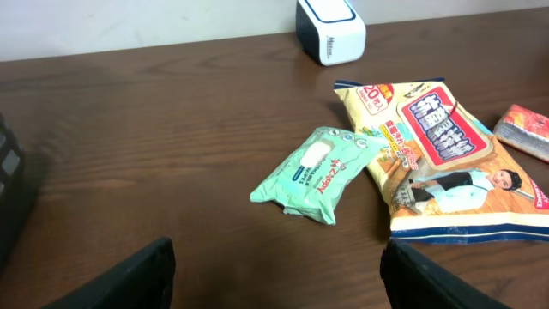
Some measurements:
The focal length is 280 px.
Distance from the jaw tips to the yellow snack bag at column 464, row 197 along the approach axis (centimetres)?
10.1 centimetres in the pointing direction.

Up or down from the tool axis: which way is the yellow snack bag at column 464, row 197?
Shift down.

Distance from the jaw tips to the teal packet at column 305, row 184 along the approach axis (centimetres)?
13.6 centimetres in the pointing direction.

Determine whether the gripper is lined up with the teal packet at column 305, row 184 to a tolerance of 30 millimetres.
No

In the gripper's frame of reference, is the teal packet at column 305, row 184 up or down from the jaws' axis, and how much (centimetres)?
Move the gripper 5.7 centimetres down.

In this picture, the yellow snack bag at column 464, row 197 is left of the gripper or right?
Right, that's it.

